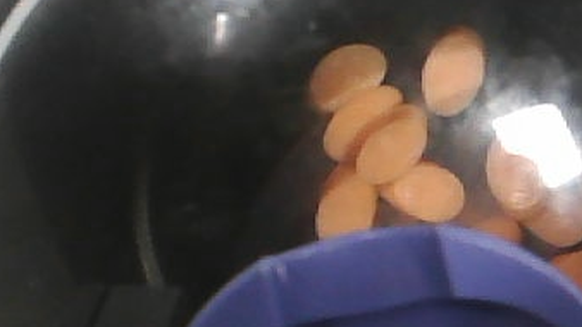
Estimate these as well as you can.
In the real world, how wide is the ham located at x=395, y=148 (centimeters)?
About 1.4 centimeters.
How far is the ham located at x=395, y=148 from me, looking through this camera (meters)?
Looks like 0.243 meters.
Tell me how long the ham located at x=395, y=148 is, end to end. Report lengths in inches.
I'd guess 1.0 inches.
